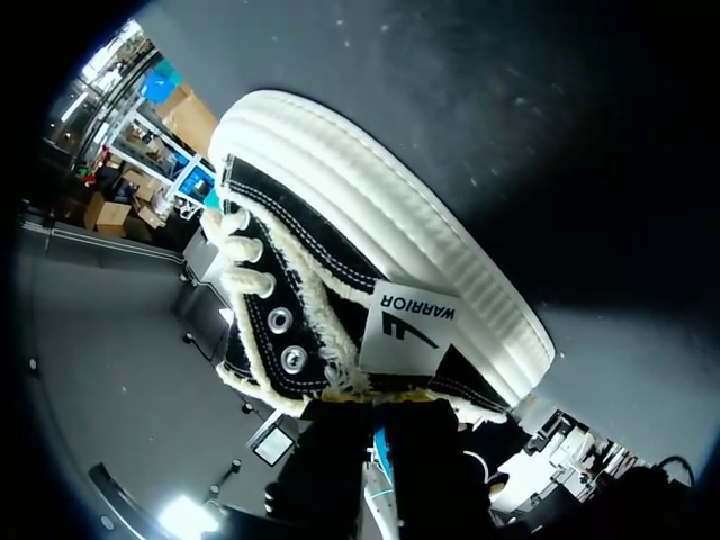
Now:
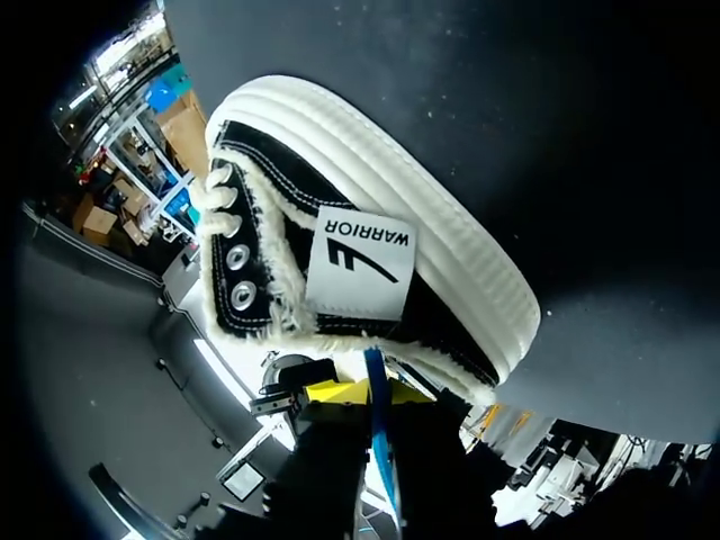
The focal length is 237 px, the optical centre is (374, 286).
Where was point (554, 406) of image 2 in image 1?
[561, 405]
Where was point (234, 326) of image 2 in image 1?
[290, 389]
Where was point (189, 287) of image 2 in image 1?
[211, 260]
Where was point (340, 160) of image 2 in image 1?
[374, 227]
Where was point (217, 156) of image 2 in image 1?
[228, 198]
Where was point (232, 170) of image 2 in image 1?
[250, 217]
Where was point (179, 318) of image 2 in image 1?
[203, 291]
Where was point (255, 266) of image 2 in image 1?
[302, 330]
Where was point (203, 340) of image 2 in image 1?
[228, 309]
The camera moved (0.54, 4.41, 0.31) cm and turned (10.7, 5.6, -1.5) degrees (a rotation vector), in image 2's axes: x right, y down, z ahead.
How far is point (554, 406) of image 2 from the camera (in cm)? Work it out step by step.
Same point in image 1: (561, 405)
Lens distortion: too large to triangulate
Estimated depth ≈ 14.7 cm
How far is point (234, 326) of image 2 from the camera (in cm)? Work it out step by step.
Same point in image 1: (290, 389)
Lens distortion: too large to triangulate
Estimated depth ≈ 7.6 cm
